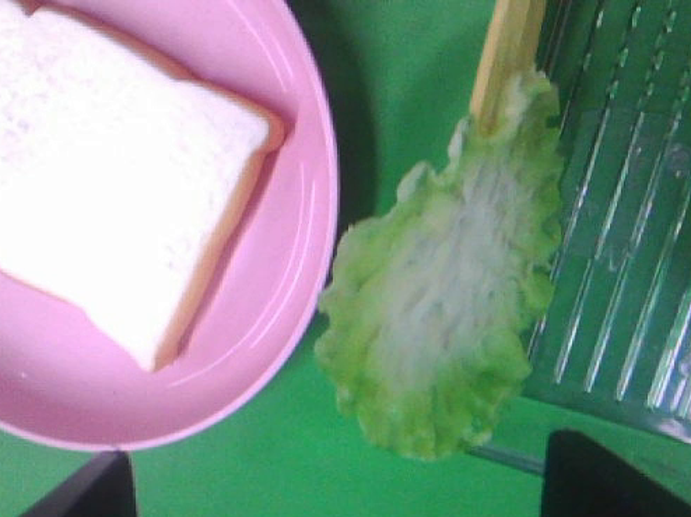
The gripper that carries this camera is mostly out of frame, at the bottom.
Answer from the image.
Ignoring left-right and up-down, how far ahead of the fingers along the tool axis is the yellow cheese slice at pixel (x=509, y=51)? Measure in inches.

3.7 inches

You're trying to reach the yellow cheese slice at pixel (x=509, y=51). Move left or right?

Right

